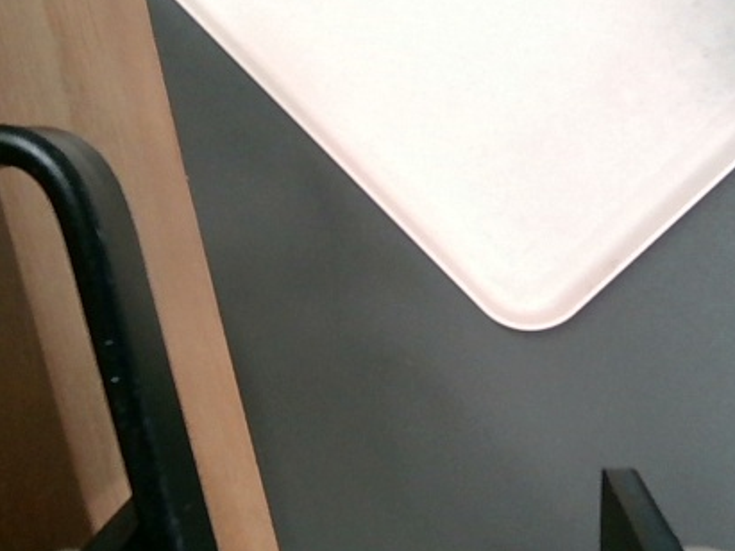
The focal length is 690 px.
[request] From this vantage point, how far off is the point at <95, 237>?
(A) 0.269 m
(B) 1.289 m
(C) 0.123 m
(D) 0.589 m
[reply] (C)
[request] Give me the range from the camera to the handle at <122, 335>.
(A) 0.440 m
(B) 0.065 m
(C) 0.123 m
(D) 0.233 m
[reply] (C)
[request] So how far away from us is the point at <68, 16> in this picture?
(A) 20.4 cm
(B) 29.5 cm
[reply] (A)
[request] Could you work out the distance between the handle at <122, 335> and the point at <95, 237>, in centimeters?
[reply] 1.8 cm
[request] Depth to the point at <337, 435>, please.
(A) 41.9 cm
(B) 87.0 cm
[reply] (A)
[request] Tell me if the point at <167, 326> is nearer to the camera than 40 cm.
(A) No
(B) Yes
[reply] (B)
